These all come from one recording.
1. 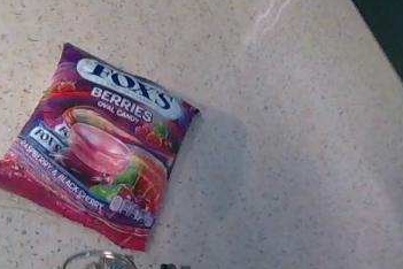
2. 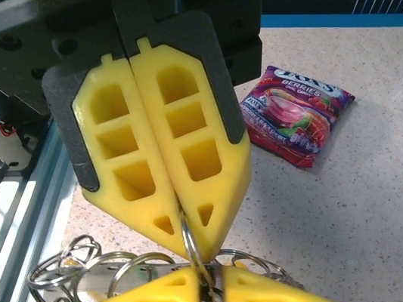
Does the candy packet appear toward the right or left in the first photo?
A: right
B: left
B
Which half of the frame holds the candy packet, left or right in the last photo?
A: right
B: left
A
